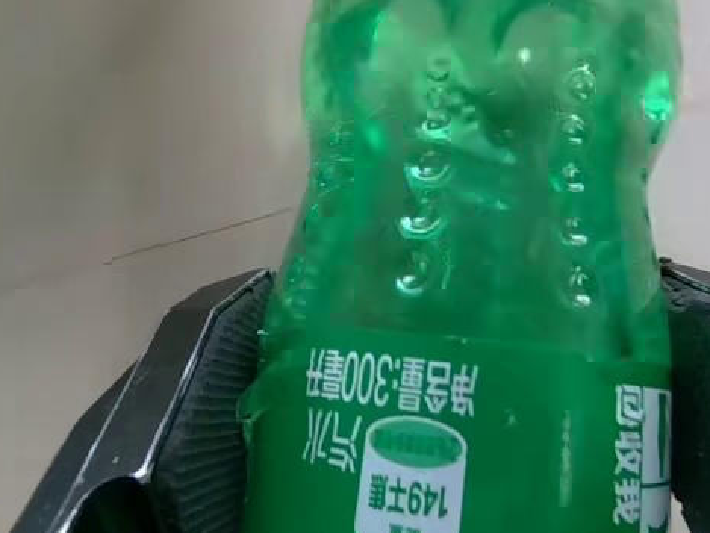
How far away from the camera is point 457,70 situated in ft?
0.25

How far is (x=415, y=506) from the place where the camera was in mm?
64

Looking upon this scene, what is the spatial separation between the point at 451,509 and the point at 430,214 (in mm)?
33

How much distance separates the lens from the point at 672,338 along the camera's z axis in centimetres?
7.7

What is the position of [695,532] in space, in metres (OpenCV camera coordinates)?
(0.043, 0.034, 0.074)

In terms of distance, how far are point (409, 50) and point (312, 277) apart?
0.03 m

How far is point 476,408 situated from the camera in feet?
0.21

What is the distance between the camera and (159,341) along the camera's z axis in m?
0.07

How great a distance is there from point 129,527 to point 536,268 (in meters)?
0.05

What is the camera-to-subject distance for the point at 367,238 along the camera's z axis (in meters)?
0.07

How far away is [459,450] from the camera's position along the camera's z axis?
6.4 centimetres

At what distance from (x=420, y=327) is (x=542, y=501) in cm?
2.3

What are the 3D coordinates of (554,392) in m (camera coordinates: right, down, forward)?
(0.022, 0.014, 0.065)

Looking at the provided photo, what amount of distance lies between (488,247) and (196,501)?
0.04 m

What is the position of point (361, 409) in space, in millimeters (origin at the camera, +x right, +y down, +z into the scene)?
(1, 16, 67)

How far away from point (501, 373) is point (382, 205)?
0.03m

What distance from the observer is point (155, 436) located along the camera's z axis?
0.06 m

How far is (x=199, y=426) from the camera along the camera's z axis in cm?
6.9
